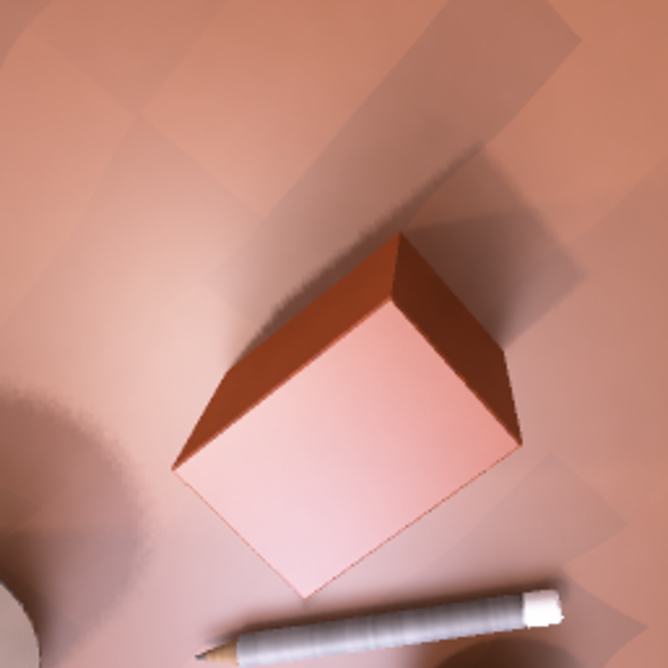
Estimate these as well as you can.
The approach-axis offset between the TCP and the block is 3.1 inches.
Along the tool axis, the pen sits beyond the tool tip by 4.7 inches.
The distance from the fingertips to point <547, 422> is 5.5 inches.
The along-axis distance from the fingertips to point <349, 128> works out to 5.1 inches.
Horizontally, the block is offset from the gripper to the left.
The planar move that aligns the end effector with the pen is 0.7 inches left and 4.3 inches down.
